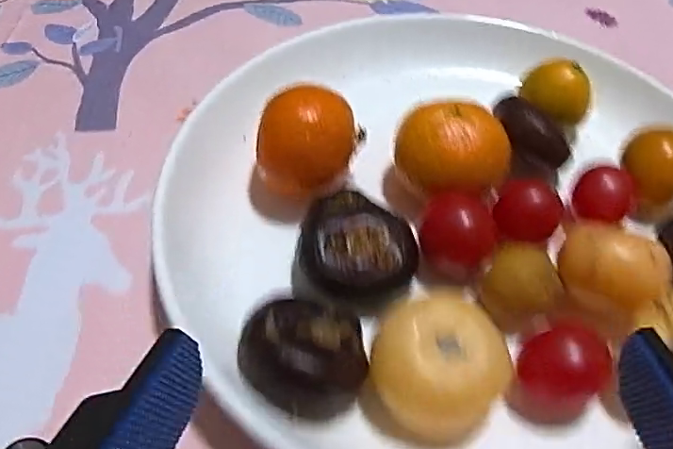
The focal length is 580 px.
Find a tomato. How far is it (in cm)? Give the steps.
Position in the image: (529, 210)
Edges: (492, 211), (563, 211)
Size in pixels = 563 - 492 = 71 px
Actual size ≈ 2.8 cm
Depth = focal length · actual size / size in pixels = 580 · 2.8 / 71 = 22.9 cm
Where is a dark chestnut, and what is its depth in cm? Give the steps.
Position in the image: (303, 359)
Edges: (239, 341), (366, 375)
Size in pixels = √((366 - 239)² + (375 - 341)²) = 131 px
Actual size ≈ 3.9 cm
Depth = focal length · actual size / size in pixels = 580 · 3.9 / 131 = 17.3 cm
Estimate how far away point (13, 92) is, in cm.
27.7
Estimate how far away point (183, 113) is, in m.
0.282
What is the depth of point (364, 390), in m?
0.181
